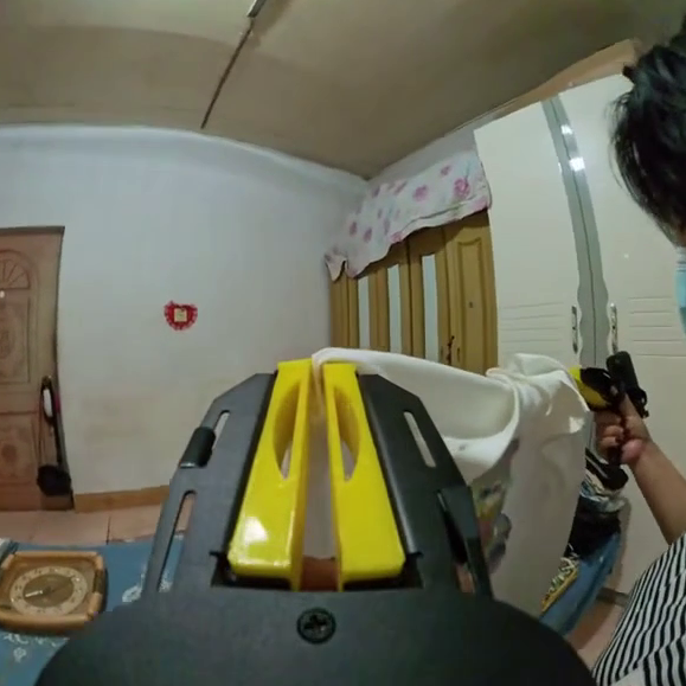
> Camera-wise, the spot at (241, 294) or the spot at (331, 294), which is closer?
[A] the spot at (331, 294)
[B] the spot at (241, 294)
B
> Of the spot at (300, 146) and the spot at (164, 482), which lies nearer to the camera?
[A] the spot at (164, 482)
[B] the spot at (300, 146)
A
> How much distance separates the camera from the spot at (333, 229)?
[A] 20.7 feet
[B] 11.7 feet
B
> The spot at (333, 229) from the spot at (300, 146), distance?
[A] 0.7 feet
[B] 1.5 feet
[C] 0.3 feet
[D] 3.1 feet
D
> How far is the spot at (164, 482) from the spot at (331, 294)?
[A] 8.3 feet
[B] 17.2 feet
A
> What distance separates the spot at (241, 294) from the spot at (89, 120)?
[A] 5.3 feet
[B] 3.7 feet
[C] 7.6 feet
C
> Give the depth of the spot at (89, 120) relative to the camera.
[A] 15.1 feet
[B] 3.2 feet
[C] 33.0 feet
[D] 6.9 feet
D
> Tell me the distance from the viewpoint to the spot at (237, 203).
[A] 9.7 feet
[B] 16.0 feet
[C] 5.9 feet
A
